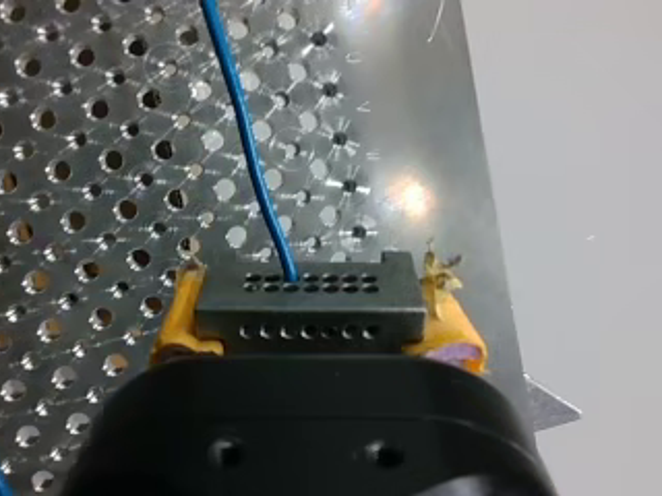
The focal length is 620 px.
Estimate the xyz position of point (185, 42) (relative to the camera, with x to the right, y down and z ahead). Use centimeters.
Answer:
(-5.7, -8.0, 24.4)

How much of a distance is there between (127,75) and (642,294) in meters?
0.268

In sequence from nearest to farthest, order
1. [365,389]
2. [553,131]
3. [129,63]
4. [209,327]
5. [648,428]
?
[365,389], [209,327], [129,63], [553,131], [648,428]

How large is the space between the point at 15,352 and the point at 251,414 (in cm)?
20.3

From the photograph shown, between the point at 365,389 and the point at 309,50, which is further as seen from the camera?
the point at 309,50

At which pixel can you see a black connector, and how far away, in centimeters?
(307,296), 12.0 centimeters

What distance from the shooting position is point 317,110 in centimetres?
25.7

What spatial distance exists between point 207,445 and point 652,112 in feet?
1.011

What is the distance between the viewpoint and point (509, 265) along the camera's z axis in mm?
304

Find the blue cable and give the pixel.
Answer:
[247, 145]

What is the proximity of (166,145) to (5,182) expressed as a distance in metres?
0.063

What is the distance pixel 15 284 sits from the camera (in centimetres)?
24.2

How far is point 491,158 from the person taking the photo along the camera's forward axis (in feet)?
0.969

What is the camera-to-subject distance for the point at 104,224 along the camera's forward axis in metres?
0.245

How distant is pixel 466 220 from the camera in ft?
0.909

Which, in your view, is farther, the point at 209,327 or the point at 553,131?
the point at 553,131

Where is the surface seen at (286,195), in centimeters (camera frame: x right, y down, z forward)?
(-1.8, -2.2, 25.8)

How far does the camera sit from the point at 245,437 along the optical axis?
0.075 meters

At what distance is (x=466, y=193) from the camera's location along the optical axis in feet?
0.904
